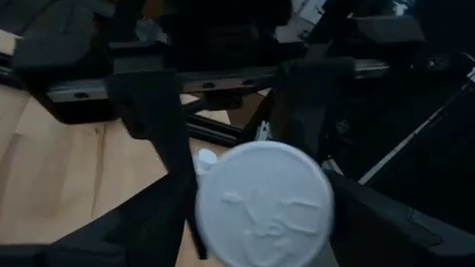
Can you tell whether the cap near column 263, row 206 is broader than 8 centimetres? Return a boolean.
False
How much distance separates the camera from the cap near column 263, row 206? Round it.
4 inches.
